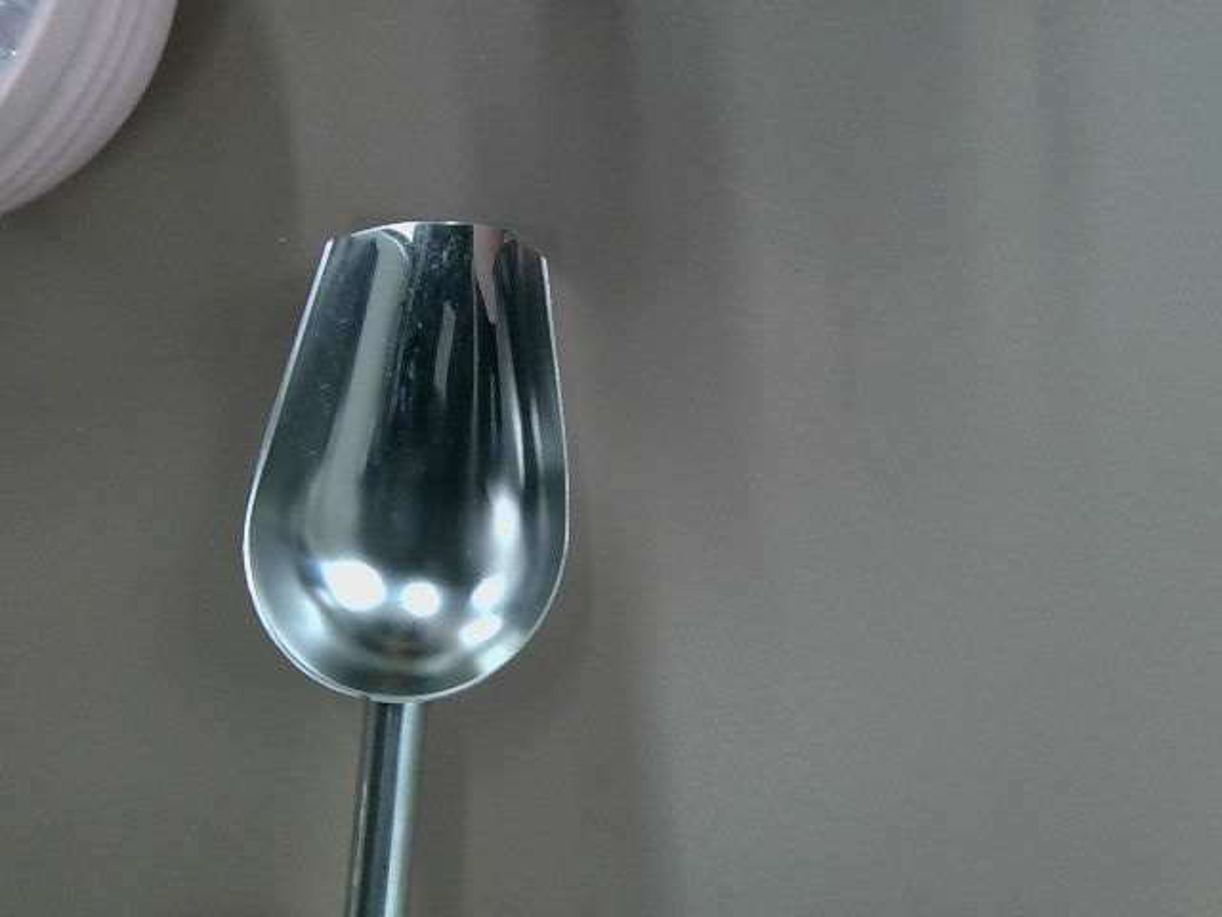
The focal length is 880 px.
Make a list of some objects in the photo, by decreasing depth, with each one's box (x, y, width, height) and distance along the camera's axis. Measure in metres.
1. silver metal scoop: [244, 222, 323, 695], 0.271 m
2. white plastic container: [0, 0, 176, 214], 0.214 m

